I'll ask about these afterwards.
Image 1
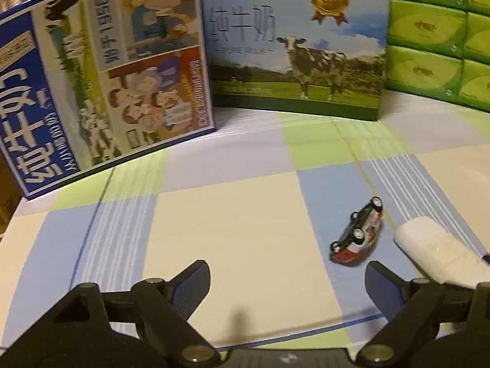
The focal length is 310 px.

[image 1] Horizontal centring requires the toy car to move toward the left.
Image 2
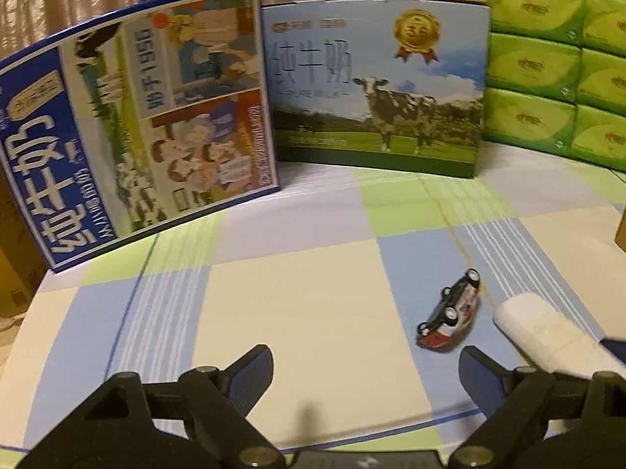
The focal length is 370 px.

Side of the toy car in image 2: right.
